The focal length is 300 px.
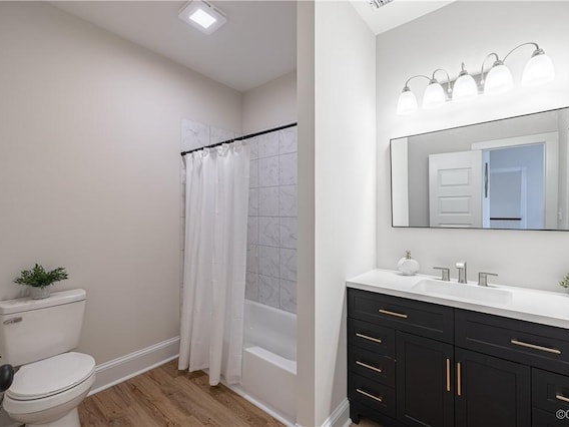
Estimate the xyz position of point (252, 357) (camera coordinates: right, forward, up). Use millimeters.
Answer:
(-221, 2131, -1022)

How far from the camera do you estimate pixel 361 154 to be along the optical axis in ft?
7.07

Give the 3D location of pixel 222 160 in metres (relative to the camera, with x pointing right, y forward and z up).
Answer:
(-0.48, 2.38, 0.42)

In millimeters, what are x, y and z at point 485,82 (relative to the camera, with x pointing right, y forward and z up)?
(1253, 1794, 815)

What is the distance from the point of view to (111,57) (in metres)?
2.43

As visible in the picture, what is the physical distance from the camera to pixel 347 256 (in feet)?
6.45

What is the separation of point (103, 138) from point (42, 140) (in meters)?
0.38

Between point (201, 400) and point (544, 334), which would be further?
point (201, 400)

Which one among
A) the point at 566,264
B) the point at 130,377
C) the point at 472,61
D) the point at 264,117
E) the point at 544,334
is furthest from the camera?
the point at 264,117

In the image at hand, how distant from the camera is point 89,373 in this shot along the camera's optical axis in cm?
179

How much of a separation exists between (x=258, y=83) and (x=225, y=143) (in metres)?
1.27

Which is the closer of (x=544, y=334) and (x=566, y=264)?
(x=544, y=334)

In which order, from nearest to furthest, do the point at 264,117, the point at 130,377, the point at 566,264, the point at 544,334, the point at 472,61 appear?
the point at 544,334, the point at 566,264, the point at 472,61, the point at 130,377, the point at 264,117

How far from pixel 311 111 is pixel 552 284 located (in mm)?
1717

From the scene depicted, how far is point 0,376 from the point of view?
788 millimetres

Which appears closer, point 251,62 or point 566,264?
point 566,264

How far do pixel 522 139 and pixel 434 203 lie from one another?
0.63 meters

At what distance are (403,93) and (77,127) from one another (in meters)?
2.37

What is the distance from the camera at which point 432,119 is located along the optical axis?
6.88 ft

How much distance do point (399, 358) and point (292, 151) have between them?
6.42ft

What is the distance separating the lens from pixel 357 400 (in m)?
1.86

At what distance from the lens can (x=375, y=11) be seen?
2.10 meters

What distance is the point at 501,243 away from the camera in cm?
182
